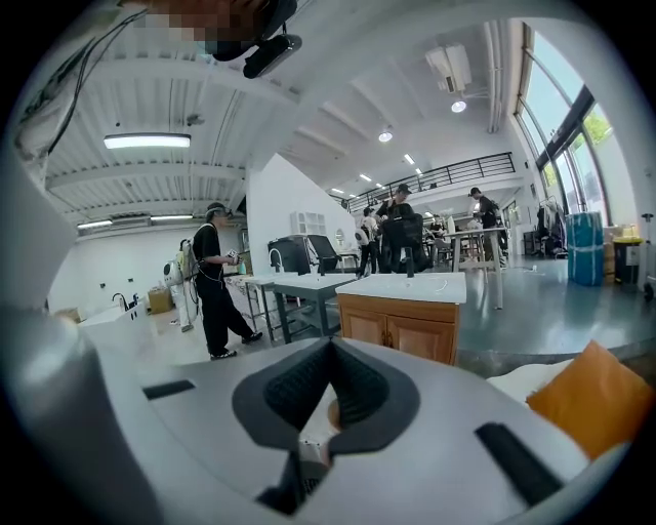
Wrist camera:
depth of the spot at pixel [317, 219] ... 446.2 cm
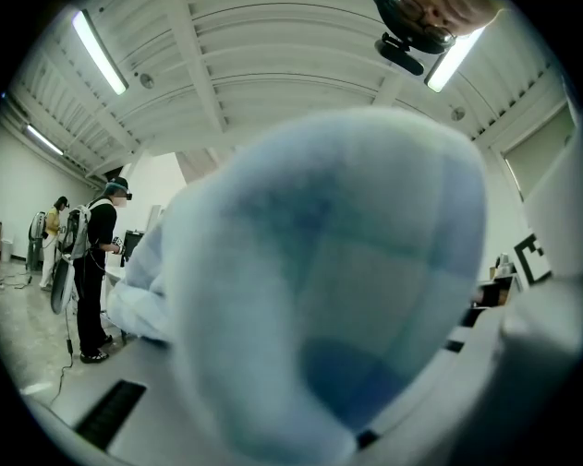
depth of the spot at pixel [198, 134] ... 154.8 cm
